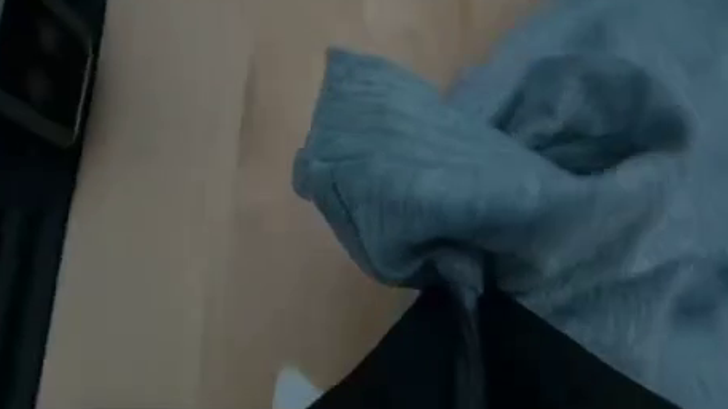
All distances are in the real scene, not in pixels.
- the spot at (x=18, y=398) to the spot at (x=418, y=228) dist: 6.1 in
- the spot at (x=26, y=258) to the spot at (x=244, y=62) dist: 4.1 in
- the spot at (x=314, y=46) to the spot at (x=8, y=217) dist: 5.0 in
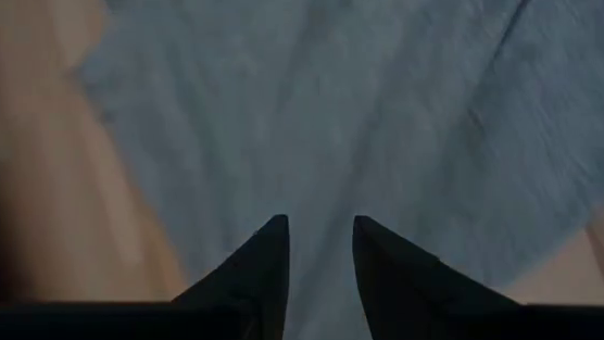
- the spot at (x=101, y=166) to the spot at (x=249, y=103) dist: 4.6 in
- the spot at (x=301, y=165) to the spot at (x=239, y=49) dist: 3.0 in
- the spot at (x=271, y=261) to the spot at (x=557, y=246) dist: 5.8 in
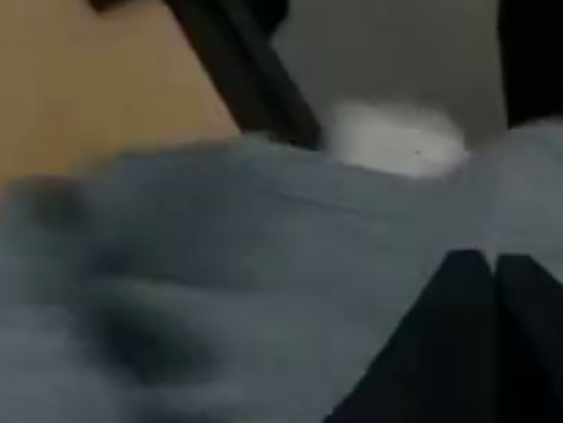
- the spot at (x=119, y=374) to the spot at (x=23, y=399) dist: 0.9 in
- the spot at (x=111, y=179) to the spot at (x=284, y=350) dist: 2.6 in
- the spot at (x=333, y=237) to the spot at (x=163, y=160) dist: 2.0 in
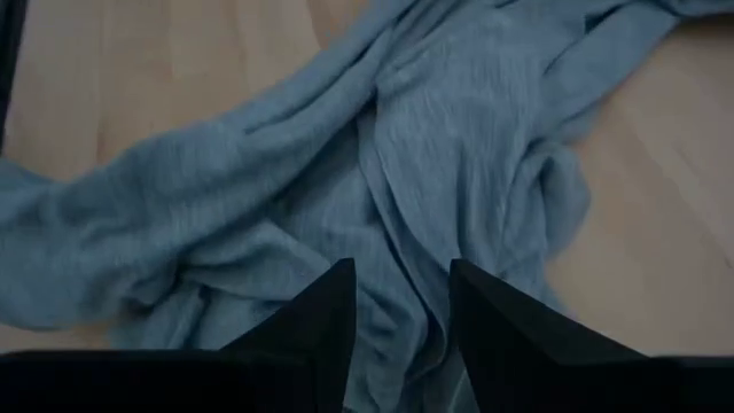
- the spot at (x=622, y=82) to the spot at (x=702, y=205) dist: 3.0 in
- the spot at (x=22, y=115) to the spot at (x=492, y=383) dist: 11.5 in
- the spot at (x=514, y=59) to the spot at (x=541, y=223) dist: 3.2 in
